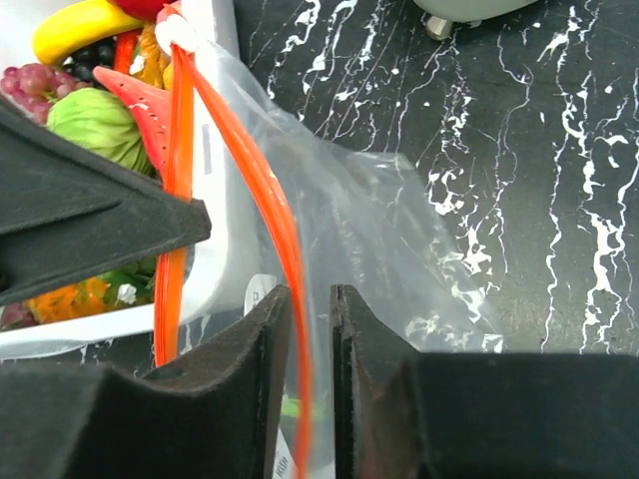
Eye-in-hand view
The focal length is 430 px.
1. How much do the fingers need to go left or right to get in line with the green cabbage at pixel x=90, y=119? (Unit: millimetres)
188 millimetres left.
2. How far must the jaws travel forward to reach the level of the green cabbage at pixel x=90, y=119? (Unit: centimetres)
Roughly 22.6 centimetres.
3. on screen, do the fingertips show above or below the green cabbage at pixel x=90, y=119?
The fingertips appear below the green cabbage at pixel x=90, y=119 in the picture.
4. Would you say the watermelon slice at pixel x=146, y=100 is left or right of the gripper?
Should be left.
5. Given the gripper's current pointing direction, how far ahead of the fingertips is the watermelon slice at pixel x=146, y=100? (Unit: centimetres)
24.1 centimetres or so.
